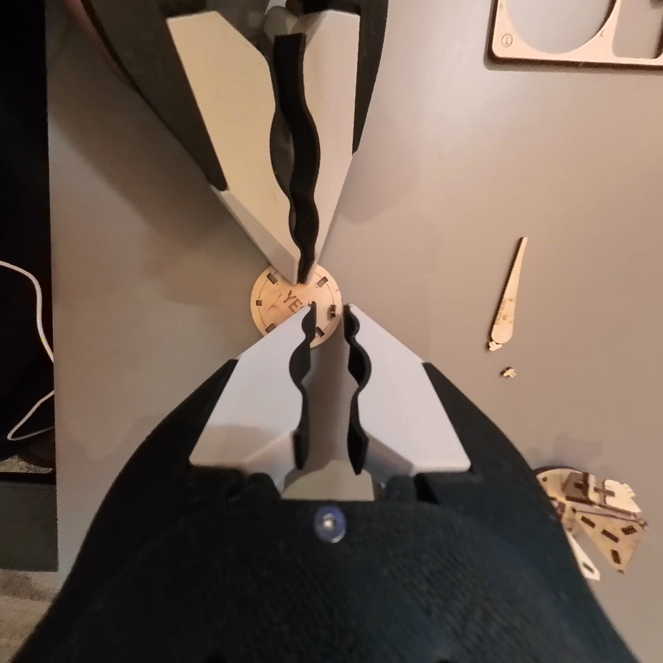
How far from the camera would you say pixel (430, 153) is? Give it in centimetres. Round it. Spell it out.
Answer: Fifteen centimetres
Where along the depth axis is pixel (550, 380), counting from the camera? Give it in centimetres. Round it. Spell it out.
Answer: Seventeen centimetres
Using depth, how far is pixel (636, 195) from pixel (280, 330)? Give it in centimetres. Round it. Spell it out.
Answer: Twenty centimetres
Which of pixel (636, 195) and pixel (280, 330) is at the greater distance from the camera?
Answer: Pixel (636, 195)
